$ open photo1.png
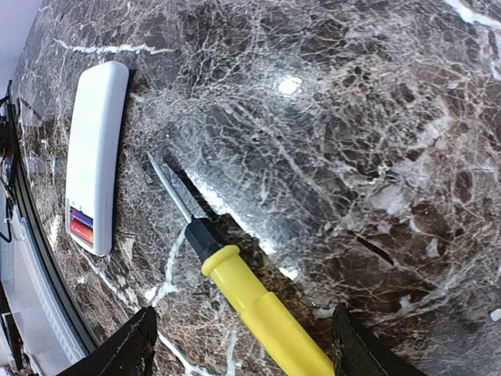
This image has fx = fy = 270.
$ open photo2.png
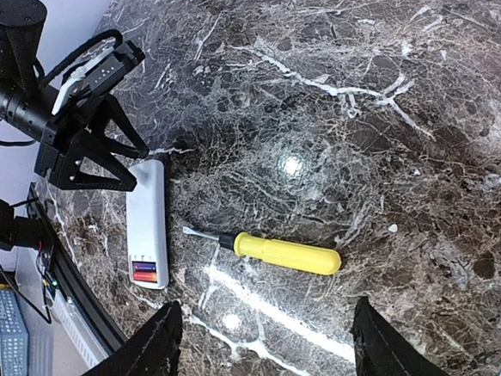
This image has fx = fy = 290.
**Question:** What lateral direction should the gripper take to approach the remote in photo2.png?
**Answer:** left

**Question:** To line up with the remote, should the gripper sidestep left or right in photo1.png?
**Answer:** left

